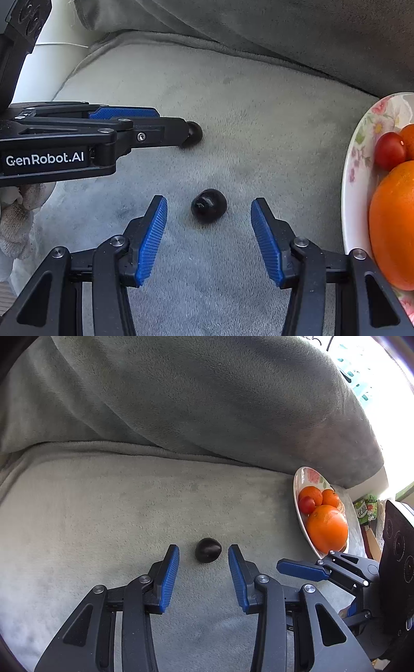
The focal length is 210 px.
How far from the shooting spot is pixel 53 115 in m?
0.114

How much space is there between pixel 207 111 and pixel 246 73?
0.058 metres

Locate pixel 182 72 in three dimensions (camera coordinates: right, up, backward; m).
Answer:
(-0.028, 0.106, -0.213)

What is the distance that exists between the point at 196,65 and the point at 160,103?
61 millimetres

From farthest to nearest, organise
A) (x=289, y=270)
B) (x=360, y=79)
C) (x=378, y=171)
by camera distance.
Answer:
(x=360, y=79), (x=378, y=171), (x=289, y=270)

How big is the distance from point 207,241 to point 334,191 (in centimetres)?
9.6

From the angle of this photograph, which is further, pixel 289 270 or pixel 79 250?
pixel 79 250

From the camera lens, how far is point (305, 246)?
0.074 metres

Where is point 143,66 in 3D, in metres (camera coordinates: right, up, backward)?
(-0.084, 0.132, -0.240)

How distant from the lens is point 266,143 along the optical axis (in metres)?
0.155

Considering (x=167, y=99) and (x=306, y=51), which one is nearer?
(x=306, y=51)

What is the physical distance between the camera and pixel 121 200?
17.2 centimetres

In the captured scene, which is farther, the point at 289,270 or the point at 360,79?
the point at 360,79

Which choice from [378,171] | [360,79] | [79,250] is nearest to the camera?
[378,171]

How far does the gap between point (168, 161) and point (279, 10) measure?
0.158 metres

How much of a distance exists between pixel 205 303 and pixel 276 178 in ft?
0.335

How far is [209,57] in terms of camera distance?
21.1 centimetres

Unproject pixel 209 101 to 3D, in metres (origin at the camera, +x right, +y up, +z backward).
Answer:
(0.002, 0.062, -0.186)

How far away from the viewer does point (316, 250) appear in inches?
2.78

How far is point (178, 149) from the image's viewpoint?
0.175 metres

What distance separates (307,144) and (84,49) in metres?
0.410

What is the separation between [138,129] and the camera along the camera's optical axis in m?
0.112

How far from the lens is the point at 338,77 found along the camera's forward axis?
0.150 metres
